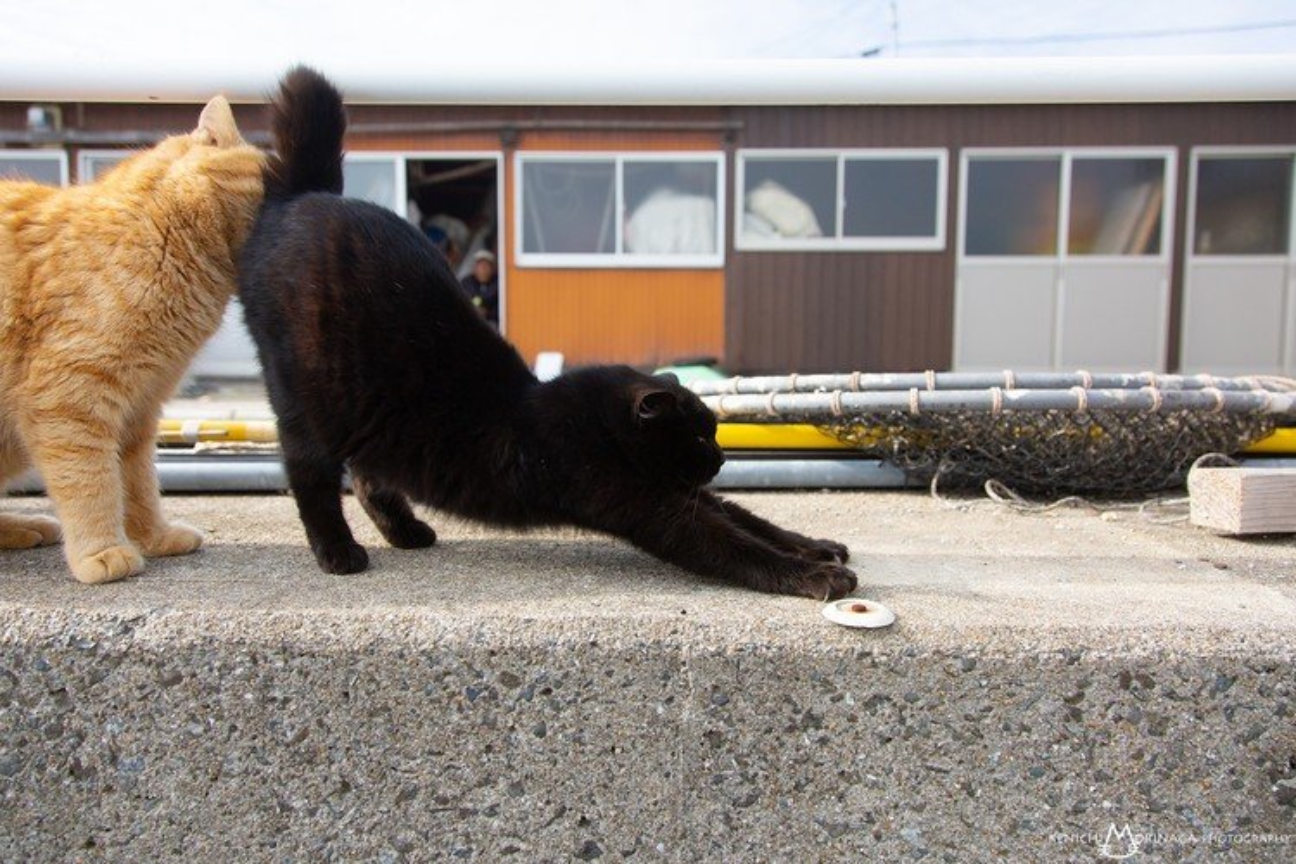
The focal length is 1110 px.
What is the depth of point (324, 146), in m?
0.982
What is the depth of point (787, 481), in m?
1.281
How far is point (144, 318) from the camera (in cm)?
90.3
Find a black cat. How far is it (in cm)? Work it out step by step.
Pixel: (463, 394)
Endpoints: (246, 249), (837, 597)
Apparent size = √((837 - 246)² + (597 - 249)²) = 686 px
Real size ≈ 58.0 cm
Distance from the camera = focal length × real size / apparent size = 1110 × 58.0 / 686 = 93.8 cm
